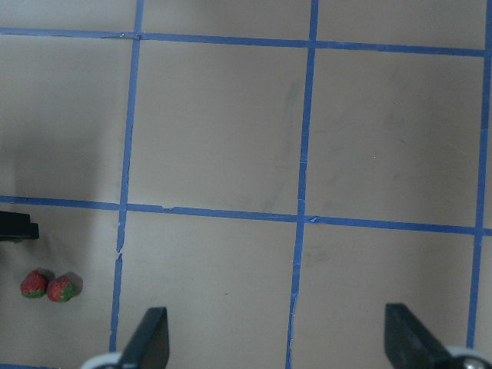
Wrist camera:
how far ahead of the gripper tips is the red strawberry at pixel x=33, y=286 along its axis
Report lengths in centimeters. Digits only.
29.8
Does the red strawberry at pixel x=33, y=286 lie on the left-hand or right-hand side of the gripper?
left
